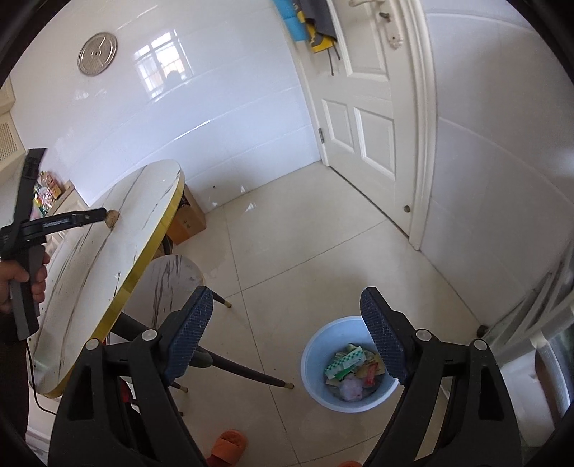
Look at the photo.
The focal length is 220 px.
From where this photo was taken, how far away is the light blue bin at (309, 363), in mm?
465 millimeters
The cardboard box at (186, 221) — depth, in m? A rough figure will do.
1.24 meters
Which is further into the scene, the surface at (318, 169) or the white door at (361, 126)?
the surface at (318, 169)
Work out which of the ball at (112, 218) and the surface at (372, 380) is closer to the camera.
the ball at (112, 218)
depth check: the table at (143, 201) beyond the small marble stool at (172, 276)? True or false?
false
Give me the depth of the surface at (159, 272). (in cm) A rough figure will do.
49 centimeters
